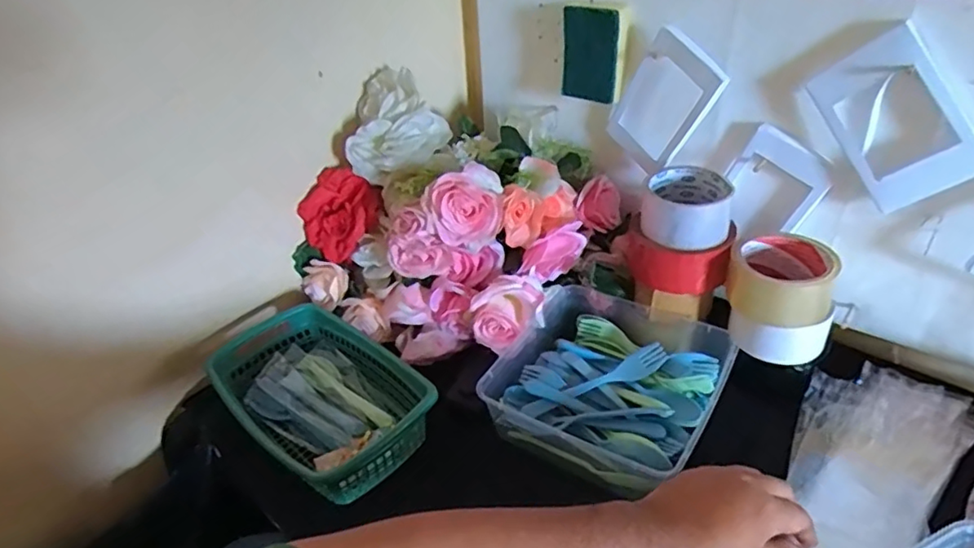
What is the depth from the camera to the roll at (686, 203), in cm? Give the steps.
Opposite edges: (640, 209), (731, 209)
True span parallel to the image plane: about 9.3 cm
Span in pixels = 731 - 640 = 91 px
Focal length: about 590 px
Depth = focal length * true span / span in pixels = 590 * 9.3 / 91 = 60.3 cm
